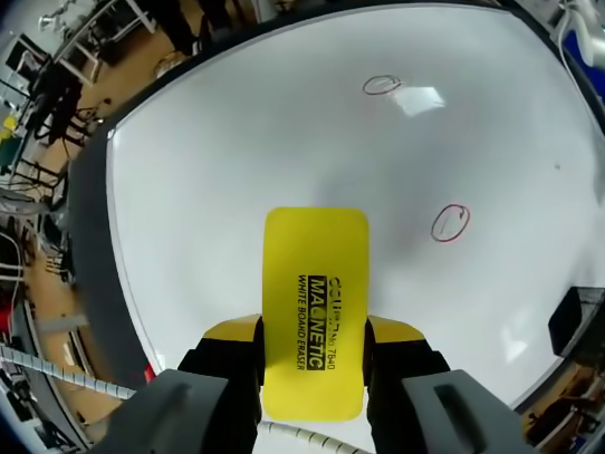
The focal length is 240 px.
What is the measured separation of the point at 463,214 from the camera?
176 mm

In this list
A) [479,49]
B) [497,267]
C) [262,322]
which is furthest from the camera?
[479,49]

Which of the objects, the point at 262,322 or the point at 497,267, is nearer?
the point at 262,322

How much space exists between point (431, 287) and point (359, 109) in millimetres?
177

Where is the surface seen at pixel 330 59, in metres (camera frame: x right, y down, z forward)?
(0.030, -0.189, 0.216)

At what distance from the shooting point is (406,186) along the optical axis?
0.188 meters

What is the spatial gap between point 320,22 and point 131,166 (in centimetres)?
31.7

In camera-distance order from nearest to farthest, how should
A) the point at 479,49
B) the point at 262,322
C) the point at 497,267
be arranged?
the point at 262,322 → the point at 497,267 → the point at 479,49

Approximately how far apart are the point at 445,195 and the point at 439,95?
0.381 feet

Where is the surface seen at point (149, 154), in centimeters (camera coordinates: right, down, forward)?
(-19.2, -8.7, 23.7)

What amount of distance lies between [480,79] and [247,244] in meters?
0.335

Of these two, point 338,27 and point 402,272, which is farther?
point 338,27

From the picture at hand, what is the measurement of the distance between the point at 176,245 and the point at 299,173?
0.142m

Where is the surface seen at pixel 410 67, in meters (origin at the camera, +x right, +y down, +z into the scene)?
(0.121, -0.181, 0.201)

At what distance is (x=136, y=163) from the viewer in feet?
0.785

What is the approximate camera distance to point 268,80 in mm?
223

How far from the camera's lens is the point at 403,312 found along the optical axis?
17.5 cm

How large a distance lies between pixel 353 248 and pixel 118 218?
291 millimetres

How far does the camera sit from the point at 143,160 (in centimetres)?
23.8

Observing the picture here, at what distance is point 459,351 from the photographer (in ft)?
0.526

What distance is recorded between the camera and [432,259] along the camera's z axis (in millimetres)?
177

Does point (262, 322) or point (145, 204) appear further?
point (145, 204)

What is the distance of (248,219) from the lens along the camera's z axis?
0.674ft
